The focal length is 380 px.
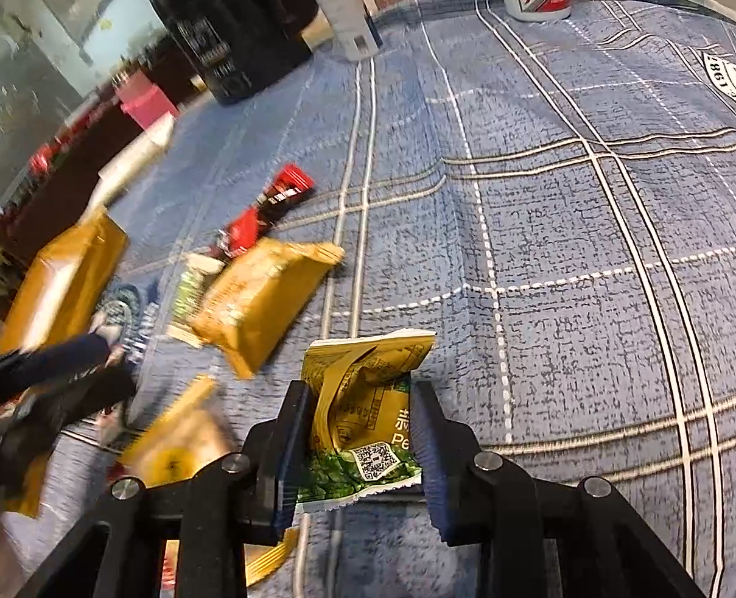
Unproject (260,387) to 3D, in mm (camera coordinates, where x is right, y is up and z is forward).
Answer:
(-53, -44, 177)

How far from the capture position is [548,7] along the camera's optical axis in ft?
0.881

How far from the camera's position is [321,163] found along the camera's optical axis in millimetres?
261

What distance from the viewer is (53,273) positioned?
16.15 inches

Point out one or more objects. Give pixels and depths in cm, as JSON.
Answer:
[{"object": "yellow-green snack packet", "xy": [364, 407], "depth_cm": 11.4}, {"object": "blue plaid tablecloth", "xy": [562, 254], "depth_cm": 15.3}, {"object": "orange bag", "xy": [257, 303], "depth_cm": 16.9}]

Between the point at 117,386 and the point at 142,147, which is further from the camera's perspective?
the point at 142,147

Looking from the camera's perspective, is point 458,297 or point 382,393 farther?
point 458,297

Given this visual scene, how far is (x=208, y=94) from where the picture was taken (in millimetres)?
546

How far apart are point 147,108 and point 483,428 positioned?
758 mm

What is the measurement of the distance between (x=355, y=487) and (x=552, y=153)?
19.5 cm

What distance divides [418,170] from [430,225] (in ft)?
0.163

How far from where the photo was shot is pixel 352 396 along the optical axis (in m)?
0.113

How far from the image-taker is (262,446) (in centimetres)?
8.4

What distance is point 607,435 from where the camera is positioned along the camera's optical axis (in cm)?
10.9

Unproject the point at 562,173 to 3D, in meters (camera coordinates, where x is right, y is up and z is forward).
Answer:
(0.106, 0.068, 0.176)

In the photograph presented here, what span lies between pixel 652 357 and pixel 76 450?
364mm

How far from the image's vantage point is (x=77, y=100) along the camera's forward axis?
3.230m

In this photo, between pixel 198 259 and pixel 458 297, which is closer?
pixel 458 297
